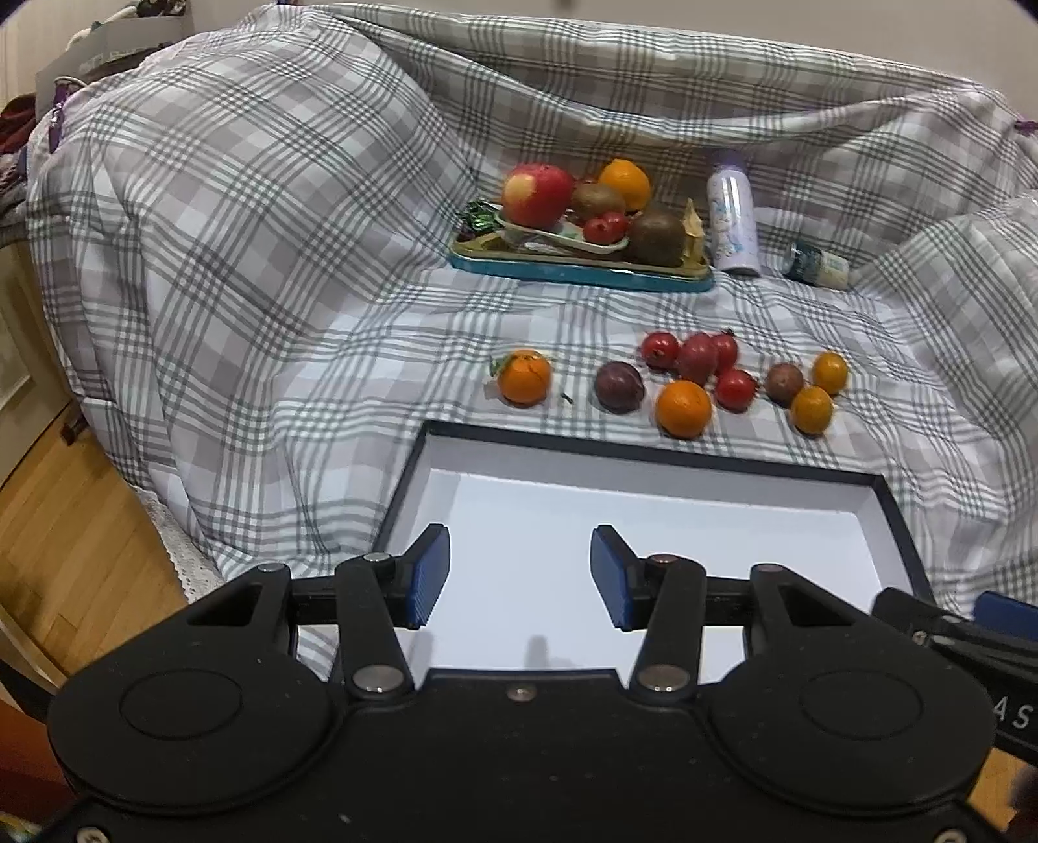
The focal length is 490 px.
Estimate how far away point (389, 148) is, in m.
0.506
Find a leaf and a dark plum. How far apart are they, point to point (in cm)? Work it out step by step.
Leaf: pixel (499, 366), depth ≈ 36.1 cm
Dark plum: pixel (620, 386), depth ≈ 35.8 cm
Offset across the image ≈ 9.2 cm
Depth offset = 36.1 - 35.8 = 0.3 cm
Distance = √(offset across the image² + depth offset²) = √(9.2² + 0.3²) = 9.2 cm
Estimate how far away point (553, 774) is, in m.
0.044
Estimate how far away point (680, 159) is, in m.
0.583
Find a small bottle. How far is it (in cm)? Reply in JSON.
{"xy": [819, 260], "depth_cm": 57.3}
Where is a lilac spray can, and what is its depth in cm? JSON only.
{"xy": [734, 211], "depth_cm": 55.8}
